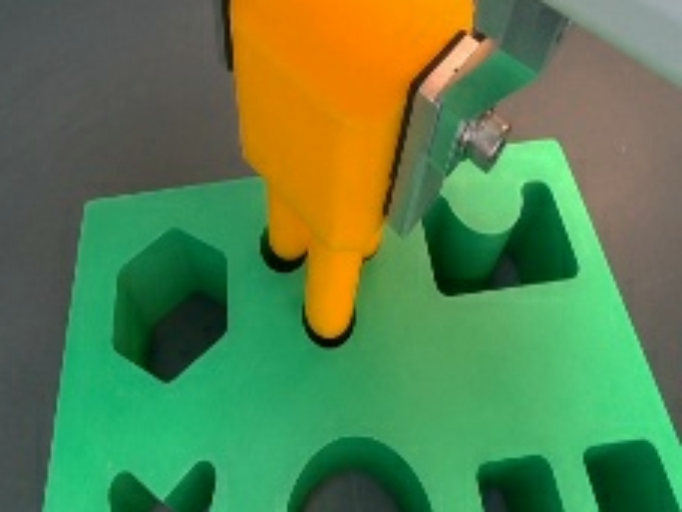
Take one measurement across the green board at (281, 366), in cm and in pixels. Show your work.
Physical span ~ 22.8 cm
Edge pixels: (64, 366), (647, 366)
Apparent span = 647 - 64 = 583 px
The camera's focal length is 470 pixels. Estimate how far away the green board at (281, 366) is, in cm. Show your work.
Distance from the camera = focal length * physical span / apparent span = 470 * 22.8 / 583 = 18.4 cm
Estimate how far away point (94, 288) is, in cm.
20.1
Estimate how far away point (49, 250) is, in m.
0.27
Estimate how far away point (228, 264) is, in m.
0.20
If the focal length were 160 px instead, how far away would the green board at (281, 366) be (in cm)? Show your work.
Distance from the camera = focal length * physical span / apparent span = 160 * 22.8 / 583 = 6.3 cm
